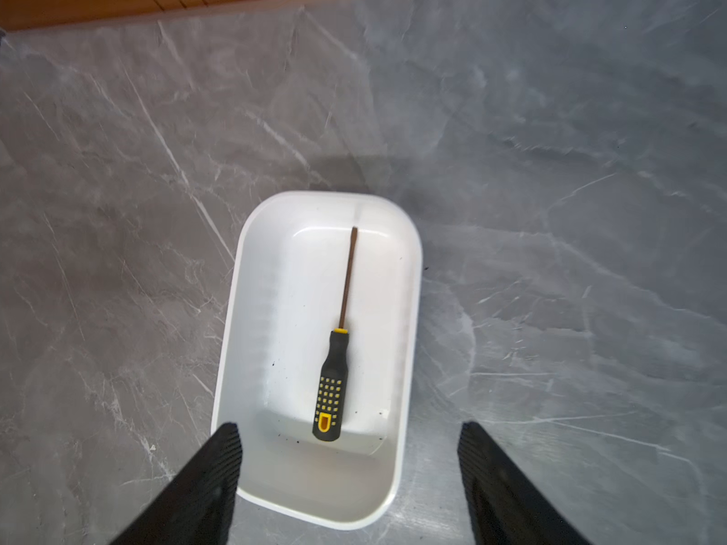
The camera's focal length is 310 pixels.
Question: How far forward until the jaws are level with the screwdriver? Give it in inches. No need to be exact. Spell it out.
Answer: six inches

Question: Please tell me the depth of the white bin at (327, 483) as seen from the camera. Give it in inches. No need to be exact. Spell it out.
Answer: ten inches

Question: How far are you from the thin brownish shaft? Measure from the fingertips. Give it in inches. No need to be exact. Spell it out.
Answer: nine inches

Question: how much left or right till im lined up with the white bin
Give it in inches. No need to be exact. Spell it out.
Answer: left by one inch

